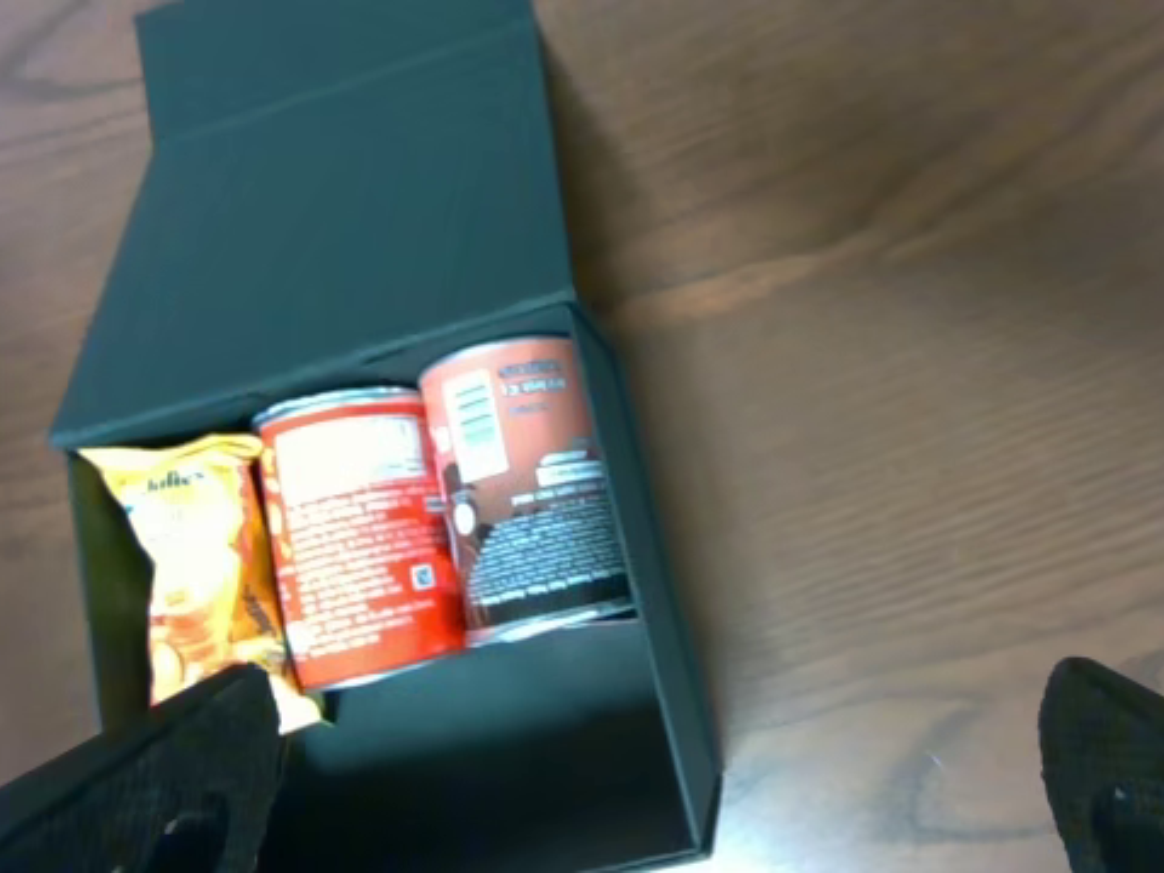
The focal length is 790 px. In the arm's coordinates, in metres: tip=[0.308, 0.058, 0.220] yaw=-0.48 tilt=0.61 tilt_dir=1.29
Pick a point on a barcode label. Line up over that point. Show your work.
Barcode label: at (469, 389)
Where the gripper would land: (730, 612)
Offset right in the picture ≈ -0.086 m
Offset up in the picture ≈ 0.079 m
Picture right, in the arm's axes = (cos(yaw), sin(yaw)) = (cos(-0.48), sin(-0.48)) = (0.887, -0.462)
Picture up, in the arm's axes = (-sin(yaw), cos(yaw)) = (0.462, 0.887)
Move = offset right · picture right + offset up · picture up = -0.086 · (0.887, -0.462) + 0.079 · (0.462, 0.887) = (-0.040, 0.110) m
Goal = tip + move = (0.308, 0.058) + (-0.040, 0.110) = (0.268, 0.168) m
Length of the move = √((-0.040)² + 0.110²) = 0.117 m
Lined up before moving (within 0.02 m)? 0.117 ≥ 0.02, so no
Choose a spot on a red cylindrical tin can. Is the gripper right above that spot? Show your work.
Red cylindrical tin can: at (350, 486)
Where the gripper would land: (730, 612)
Offset right in the picture ≈ -0.130 m
Offset up in the picture ≈ 0.046 m
Picture right, in the arm's axes = (cos(yaw), sin(yaw)) = (cos(-0.48), sin(-0.48)) = (0.887, -0.462)
Picture up, in the arm's axes = (-sin(yaw), cos(yaw)) = (0.462, 0.887)
Move = offset right · picture right + offset up · picture up = -0.130 · (0.887, -0.462) + 0.046 · (0.462, 0.887) = (-0.094, 0.101) m
Goal = tip + move = (0.308, 0.058) + (-0.094, 0.101) = (0.214, 0.159) m
Length of the move = √((-0.094)² + 0.101²) = 0.138 m
Lined up (within 0.02 m)? 0.138 ≥ 0.02, so no
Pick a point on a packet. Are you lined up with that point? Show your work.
Packet: at (183, 486)
Where the gripper would land: (730, 612)
Offset right in the picture ≈ -0.188 m
Offset up in the picture ≈ 0.045 m
Picture right, in the arm's axes = (cos(yaw), sin(yaw)) = (cos(-0.48), sin(-0.48)) = (0.887, -0.462)
Picture up, in the arm's axes = (-sin(yaw), cos(yaw)) = (0.462, 0.887)
Move = offset right · picture right + offset up · picture up = -0.188 · (0.887, -0.462) + 0.045 · (0.462, 0.887) = (-0.146, 0.127) m
Goal = tip + move = (0.308, 0.058) + (-0.146, 0.127) = (0.162, 0.185) m
Length of the move = √((-0.146)² + 0.127²) = 0.194 m
Lined up (within 0.02 m)? 0.194 ≥ 0.02, so no
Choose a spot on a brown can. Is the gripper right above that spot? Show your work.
Brown can: at (517, 452)
Where the gripper would land: (730, 612)
Offset right in the picture ≈ -0.068 m
Offset up in the picture ≈ 0.057 m
Picture right, in the arm's axes = (cos(yaw), sin(yaw)) = (cos(-0.48), sin(-0.48)) = (0.887, -0.462)
Picture up, in the arm's axes = (-sin(yaw), cos(yaw)) = (0.462, 0.887)
Move = offset right · picture right + offset up · picture up = -0.068 · (0.887, -0.462) + 0.057 · (0.462, 0.887) = (-0.034, 0.082) m
Goal = tip + move = (0.308, 0.058) + (-0.034, 0.082) = (0.274, 0.140) m
Length of the move = √((-0.034)² + 0.082²) = 0.089 m
Lined up (within 0.02 m)? 0.089 ≥ 0.02, so no
